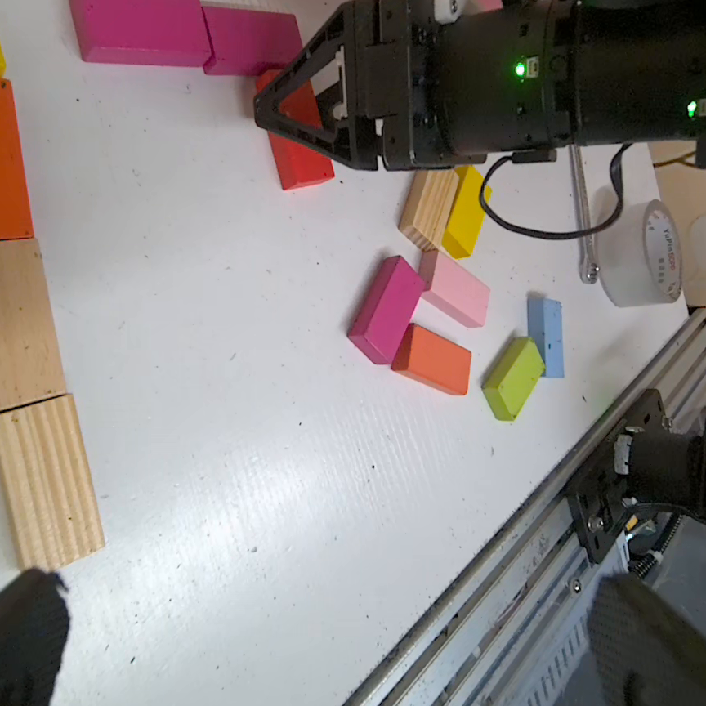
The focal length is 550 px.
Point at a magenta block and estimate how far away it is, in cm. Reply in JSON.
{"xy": [135, 27], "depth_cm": 25.2}
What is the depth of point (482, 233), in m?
0.421
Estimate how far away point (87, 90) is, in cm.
24.9
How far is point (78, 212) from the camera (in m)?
0.241
